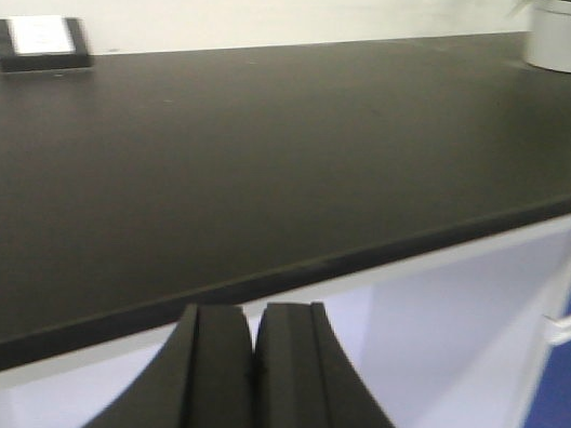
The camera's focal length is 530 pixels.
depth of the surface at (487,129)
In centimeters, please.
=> Somewhere near 74.3 cm.
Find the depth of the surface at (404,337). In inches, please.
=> It's 39.5 in away.
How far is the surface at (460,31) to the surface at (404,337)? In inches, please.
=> It comes to 32.9 in.
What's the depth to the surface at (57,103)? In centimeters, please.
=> Roughly 72.5 cm from the viewpoint.
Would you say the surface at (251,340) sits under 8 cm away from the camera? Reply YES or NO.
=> NO
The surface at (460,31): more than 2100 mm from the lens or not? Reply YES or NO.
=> NO
